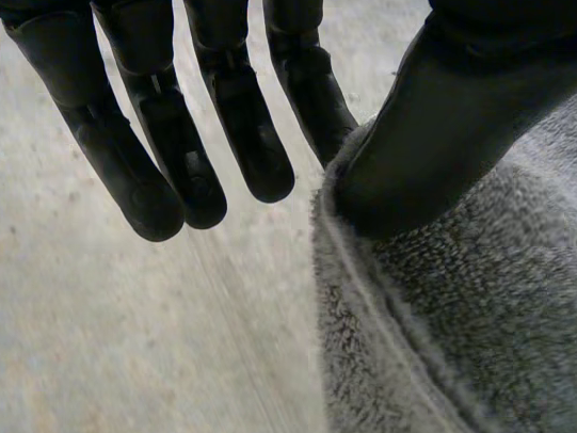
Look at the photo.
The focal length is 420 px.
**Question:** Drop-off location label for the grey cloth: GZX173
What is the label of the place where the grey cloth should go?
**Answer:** The grey cloth should go to the location labelled GZX173.

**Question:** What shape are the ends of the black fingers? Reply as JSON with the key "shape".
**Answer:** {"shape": "rounded"}

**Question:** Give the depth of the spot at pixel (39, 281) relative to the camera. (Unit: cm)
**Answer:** Approx. 62.9 cm.

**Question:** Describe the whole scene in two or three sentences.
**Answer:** A black robotic hand reaches in from the top of the view, with its thumb against the edge of a piece of grey fabric on the right. Behind it is a plain, pale surface with faint marks and specks.

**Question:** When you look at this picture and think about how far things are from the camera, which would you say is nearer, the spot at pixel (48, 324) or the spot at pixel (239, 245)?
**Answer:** The spot at pixel (48, 324).

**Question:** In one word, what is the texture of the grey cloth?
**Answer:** Fuzzy

